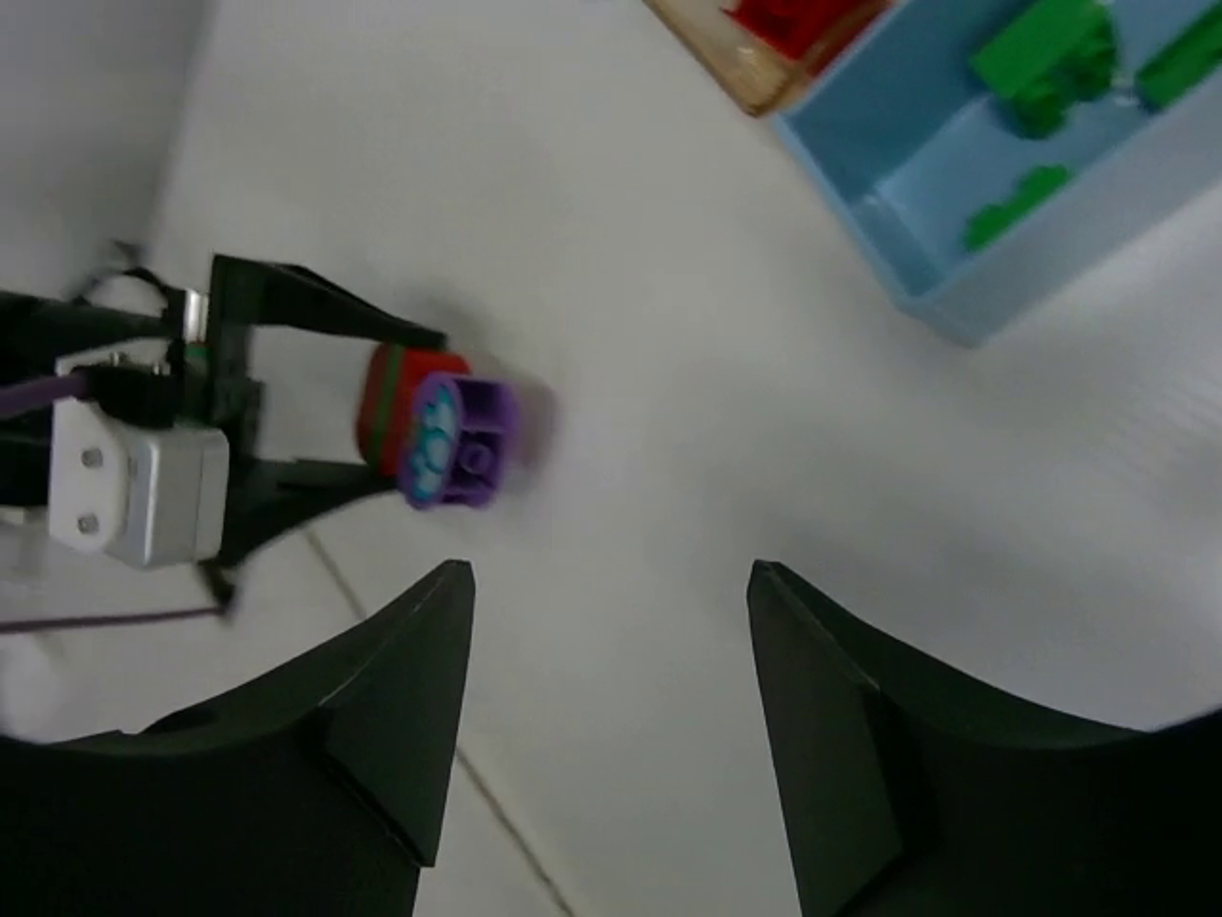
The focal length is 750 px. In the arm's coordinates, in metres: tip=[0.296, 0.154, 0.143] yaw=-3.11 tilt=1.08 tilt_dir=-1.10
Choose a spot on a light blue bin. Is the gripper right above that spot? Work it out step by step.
Light blue bin: at (949, 302)
Where the gripper would land: (882, 549)
Error right in the image ≈ 0.041 m
Error up in the image ≈ 0.070 m
Image right, in the arm's axes = (cos(yaw), sin(yaw)) = (cos(-3.11), sin(-3.11)) = (-1.000, -0.032)
Image up, in the arm's axes = (-sin(yaw), cos(yaw)) = (0.032, -1.000)
Move = error right · image right + error up · image up = 0.041 · (-1.000, -0.032) + 0.070 · (0.032, -1.000) = (-0.039, -0.071) m
New position = tip + move = (0.296, 0.154) + (-0.039, -0.071) = (0.257, 0.083) m
Distance to move = √((-0.039)² + (-0.071)²) = 0.081 m
Lined up (within 0.02 m)? 0.081 ≥ 0.02, so no
